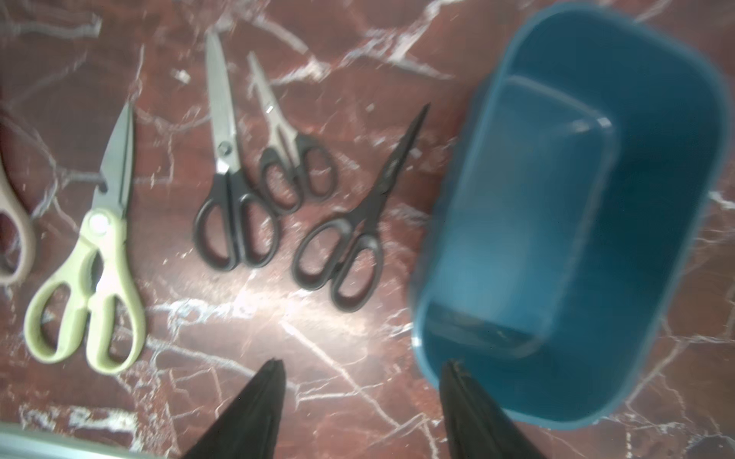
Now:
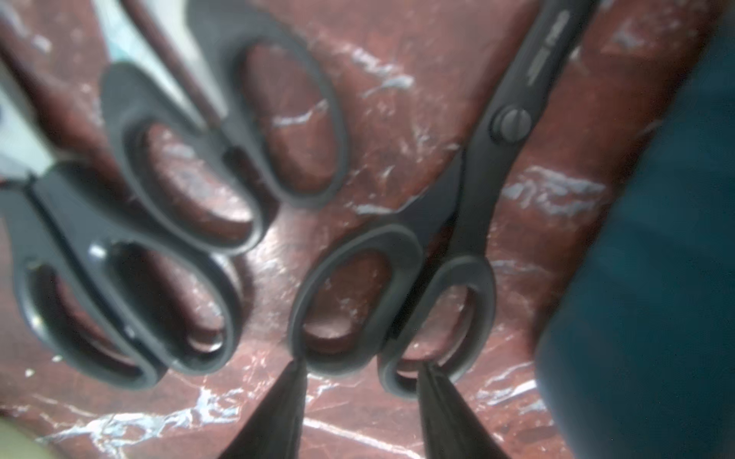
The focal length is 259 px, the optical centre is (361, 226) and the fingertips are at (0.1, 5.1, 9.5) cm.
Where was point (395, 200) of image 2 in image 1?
[349, 206]
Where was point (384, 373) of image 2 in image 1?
[331, 293]
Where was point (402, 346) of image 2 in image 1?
[341, 279]
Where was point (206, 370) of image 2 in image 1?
[257, 266]
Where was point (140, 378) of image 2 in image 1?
[226, 265]
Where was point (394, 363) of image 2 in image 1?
[336, 289]
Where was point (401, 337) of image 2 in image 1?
[341, 273]
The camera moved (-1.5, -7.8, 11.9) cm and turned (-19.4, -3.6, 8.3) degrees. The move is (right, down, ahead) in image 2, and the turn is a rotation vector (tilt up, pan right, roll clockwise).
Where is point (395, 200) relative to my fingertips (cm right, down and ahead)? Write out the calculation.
Match in image 1: (349, 206)
Lens distortion: small
Corrected for the turn = (349, 206) rotated by (19.4, 3.6, -8.3) degrees = (355, 113)
Parallax in y = 113 − 200 = -87 px
Pixels from centre = 113 − 226 = -113 px
Depth = (focal length × move down − pixels from centre × move ahead) ÷ parallax = (259 × (-7.8) − (-113) × 11.9) ÷ (-87) = (-2020.2 − (-1344.7)) ÷ (-87) = -675.5 ÷ (-87) = 7.8 cm
Right of the camera = (x − centre x) × depth ÷ focal length = (395 − 361) × 7.8 ÷ 259 = 1.0 cm
Down from the camera = (y − centre y) × depth ÷ focal length = (200 − 226) × 7.8 ÷ 259 = -0.8 cm
From the fingertips = (right, down, depth) − fingertips = (1.0, -0.8, 7.8) − (0.1, 5.1, 9.5) = (0.9, -5.9, -1.7) cm
If I closed now, would that point be between the fingertips? no
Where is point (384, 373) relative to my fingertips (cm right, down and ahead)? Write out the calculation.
Match in image 1: (331, 293)
Lens distortion: small
Corrected for the turn = (331, 293) rotated by (19.4, 3.6, -8.3) degrees = (352, 206)
Parallax in y = 206 − 373 = -167 px
Pixels from centre = 206 − 226 = -20 px
Depth = (focal length × move down − pixels from centre × move ahead) ÷ parallax = (259 × (-7.8) − (-20) × 11.9) ÷ (-167) = (-2020.2 − (-238)) ÷ (-167) = -1782.2 ÷ (-167) = 10.7 cm
Right of the camera ≈ 1.0 cm
Down from the camera ≈ 5.7 cm
From the fingertips = (right, down, depth) − fingertips = (1.0, 5.7, 10.7) − (0.1, 5.1, 9.5) = (0.9, 0.6, 1.2) cm
If I closed now, would that point be between the fingertips? maybe
